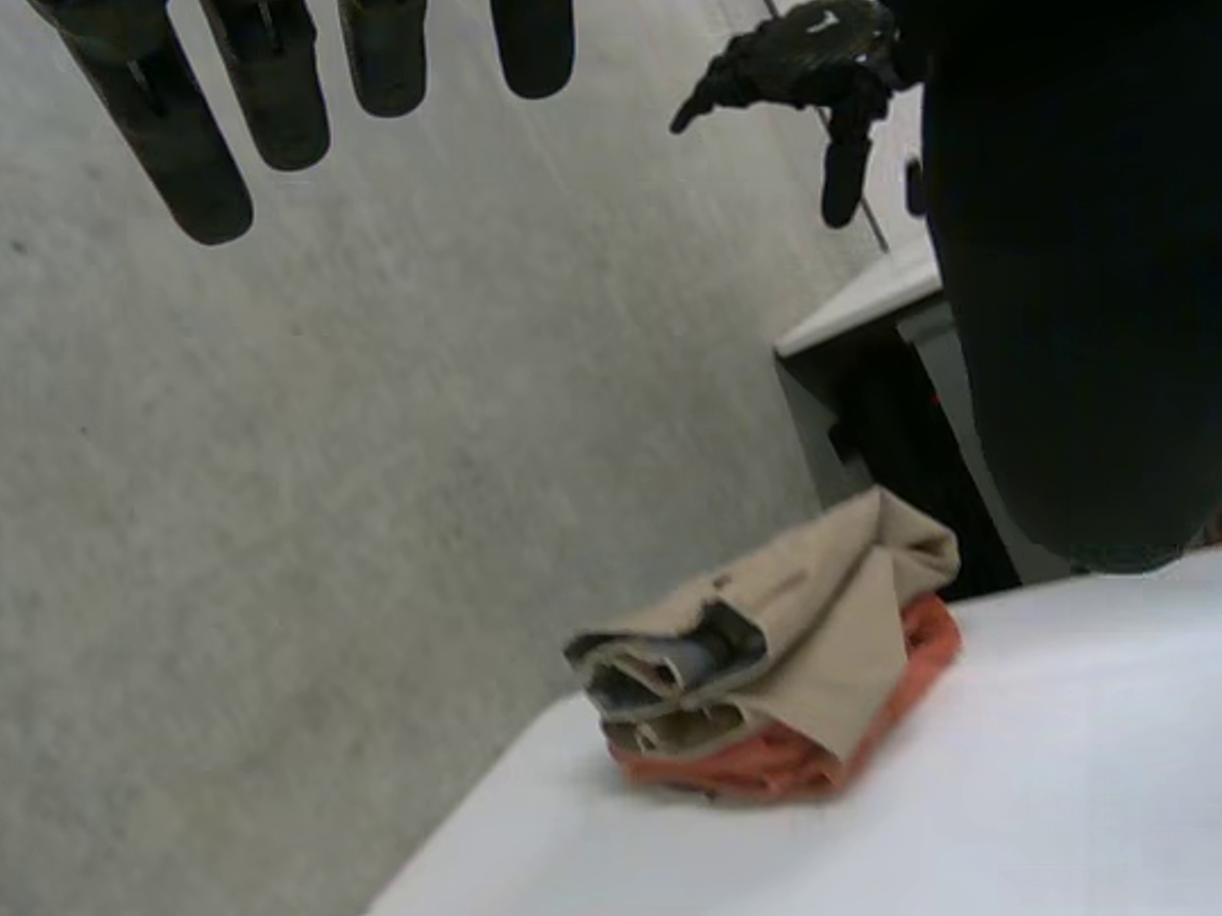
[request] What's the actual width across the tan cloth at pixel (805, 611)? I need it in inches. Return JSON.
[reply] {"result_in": 5.5}
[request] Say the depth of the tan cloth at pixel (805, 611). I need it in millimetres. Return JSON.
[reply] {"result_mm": 560}
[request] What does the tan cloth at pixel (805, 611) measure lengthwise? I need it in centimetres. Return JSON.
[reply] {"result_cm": 27.3}
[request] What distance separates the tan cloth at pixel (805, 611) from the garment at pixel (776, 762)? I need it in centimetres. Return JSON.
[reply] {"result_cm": 9.8}
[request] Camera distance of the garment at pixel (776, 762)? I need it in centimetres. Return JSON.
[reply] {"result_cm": 56.0}
